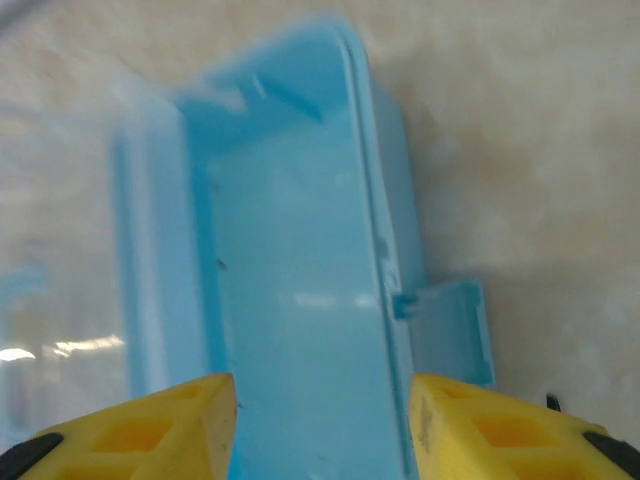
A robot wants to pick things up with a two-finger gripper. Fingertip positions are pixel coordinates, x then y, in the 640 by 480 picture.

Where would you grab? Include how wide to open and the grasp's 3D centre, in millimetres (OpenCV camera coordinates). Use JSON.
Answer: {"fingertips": [[268, 175], [352, 24]], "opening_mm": 80, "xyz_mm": [-6, -68, 189]}

